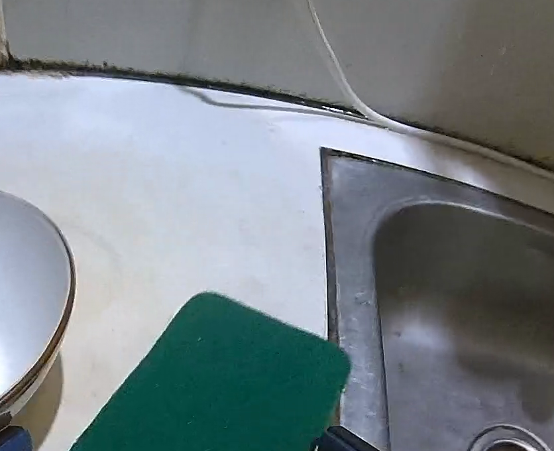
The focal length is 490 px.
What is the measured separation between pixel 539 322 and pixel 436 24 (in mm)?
276

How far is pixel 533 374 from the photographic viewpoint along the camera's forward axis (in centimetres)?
41.3

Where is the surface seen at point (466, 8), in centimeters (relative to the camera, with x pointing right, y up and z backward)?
(16.2, 18.2, -36.2)

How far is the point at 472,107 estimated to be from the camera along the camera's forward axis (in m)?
0.42

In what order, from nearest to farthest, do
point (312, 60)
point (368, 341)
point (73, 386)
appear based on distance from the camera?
point (73, 386) < point (368, 341) < point (312, 60)

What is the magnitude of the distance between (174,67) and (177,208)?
18.8 centimetres

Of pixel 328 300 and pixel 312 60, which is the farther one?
pixel 312 60

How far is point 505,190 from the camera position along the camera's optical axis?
39.7cm

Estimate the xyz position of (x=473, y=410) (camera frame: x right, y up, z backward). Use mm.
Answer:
(173, -145, -375)

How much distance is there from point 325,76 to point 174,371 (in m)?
0.34

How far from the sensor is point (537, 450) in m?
0.36

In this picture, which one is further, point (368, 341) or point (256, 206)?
point (256, 206)

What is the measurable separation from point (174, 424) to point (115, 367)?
0.09 metres

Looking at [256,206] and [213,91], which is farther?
[213,91]

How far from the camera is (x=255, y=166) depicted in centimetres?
33.4

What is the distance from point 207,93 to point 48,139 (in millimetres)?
146

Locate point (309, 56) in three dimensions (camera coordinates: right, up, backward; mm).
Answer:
(31, 144, -404)

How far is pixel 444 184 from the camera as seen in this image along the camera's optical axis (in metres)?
0.38

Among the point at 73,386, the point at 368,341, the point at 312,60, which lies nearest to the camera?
the point at 73,386

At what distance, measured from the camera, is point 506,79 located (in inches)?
15.62

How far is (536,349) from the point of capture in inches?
16.64

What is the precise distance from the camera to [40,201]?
26.6 centimetres

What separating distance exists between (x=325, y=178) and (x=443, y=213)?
0.10 metres
